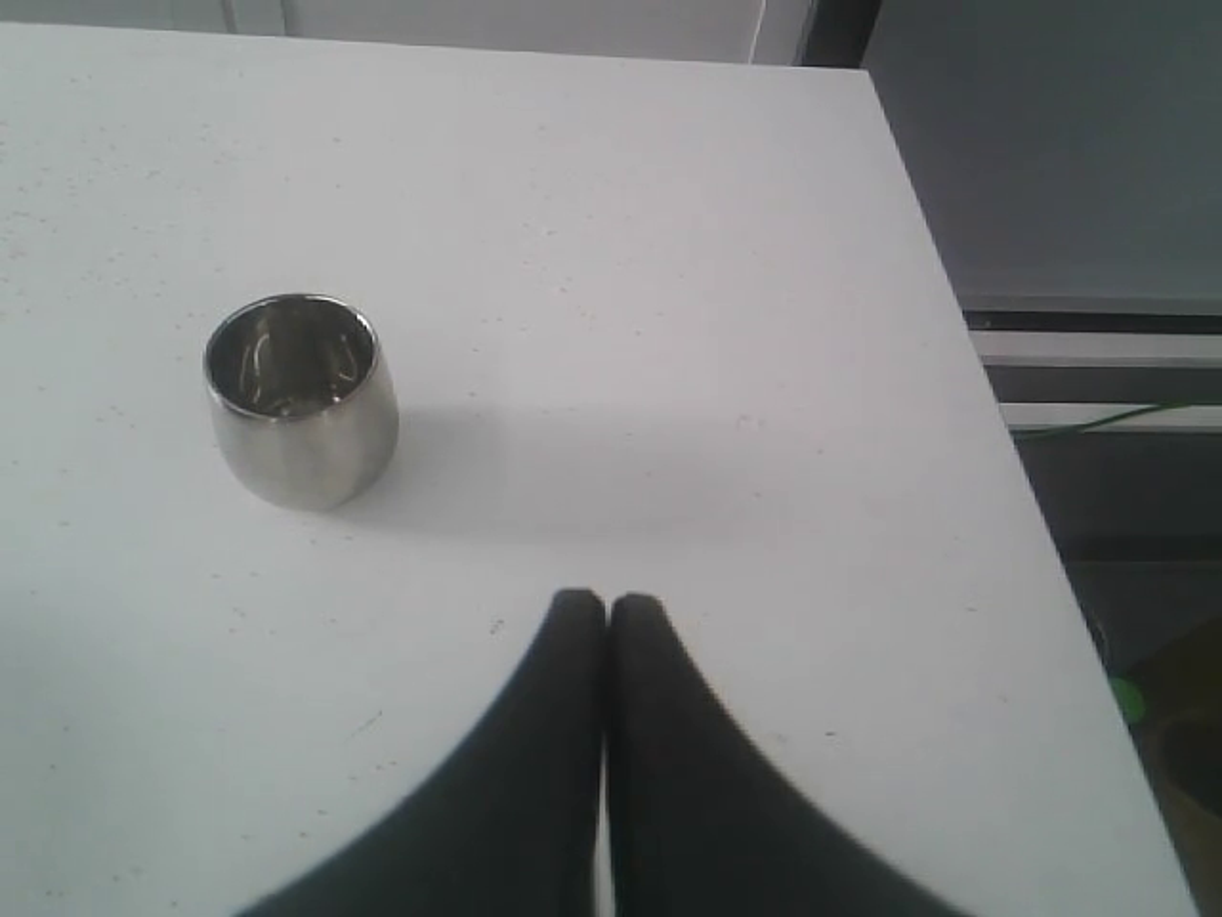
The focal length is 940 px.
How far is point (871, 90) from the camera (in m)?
0.66
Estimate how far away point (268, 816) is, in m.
0.34
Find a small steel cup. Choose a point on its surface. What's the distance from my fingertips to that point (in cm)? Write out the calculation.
Where the fingertips would meet: at (604, 669), depth: about 12.0 cm
Small steel cup: at (294, 367), depth: about 41.6 cm
Forward = object depth - fingertip depth = 41.6 - 12.0 = 29.6 cm
Right of the fingertips: about -13.8 cm
Down from the fingertips: about -5.5 cm
Straight-line distance = sqrt(forward^2 + right^2 + down^2) = sqrt(29.6^2 + (-13.8)^2 + (-5.5)^2) = 33.1 cm
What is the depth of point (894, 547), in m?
0.43
